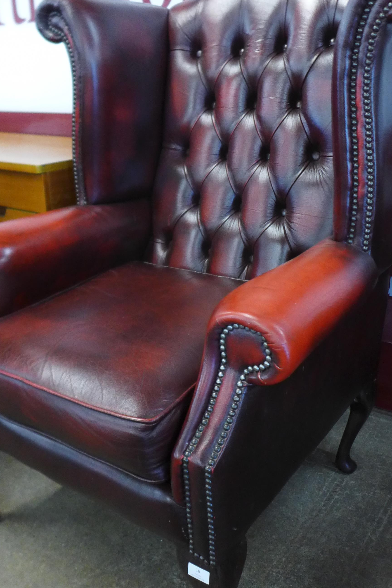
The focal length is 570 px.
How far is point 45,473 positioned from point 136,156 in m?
0.87

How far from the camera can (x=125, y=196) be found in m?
1.59

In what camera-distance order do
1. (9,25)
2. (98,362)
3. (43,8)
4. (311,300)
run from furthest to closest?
(9,25) > (43,8) > (98,362) > (311,300)

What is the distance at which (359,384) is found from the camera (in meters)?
1.30

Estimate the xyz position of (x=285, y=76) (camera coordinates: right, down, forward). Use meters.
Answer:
(0.21, -0.52, 1.36)

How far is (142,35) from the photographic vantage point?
4.90ft

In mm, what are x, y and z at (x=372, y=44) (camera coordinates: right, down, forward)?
(304, -429, 984)

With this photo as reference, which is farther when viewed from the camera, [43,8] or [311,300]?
[43,8]

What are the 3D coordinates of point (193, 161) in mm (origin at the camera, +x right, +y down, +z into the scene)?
(-6, -359, 1542)

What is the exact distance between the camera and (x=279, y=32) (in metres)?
1.37

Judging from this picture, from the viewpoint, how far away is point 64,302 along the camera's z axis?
1.28 meters

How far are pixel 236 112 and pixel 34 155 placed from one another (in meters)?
0.69

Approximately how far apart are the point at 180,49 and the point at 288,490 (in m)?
1.20

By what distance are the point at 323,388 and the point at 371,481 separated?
531 mm

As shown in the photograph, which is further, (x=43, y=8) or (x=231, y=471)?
(x=43, y=8)

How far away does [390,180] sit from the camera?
1.14 metres

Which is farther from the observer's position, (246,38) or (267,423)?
(246,38)

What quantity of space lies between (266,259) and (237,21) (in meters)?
0.60

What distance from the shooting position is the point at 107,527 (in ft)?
4.40

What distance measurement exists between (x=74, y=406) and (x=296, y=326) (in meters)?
0.42

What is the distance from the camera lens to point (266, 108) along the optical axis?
139cm

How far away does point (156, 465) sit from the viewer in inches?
36.6

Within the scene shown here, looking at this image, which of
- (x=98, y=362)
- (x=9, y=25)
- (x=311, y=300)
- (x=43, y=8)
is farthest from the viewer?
(x=9, y=25)
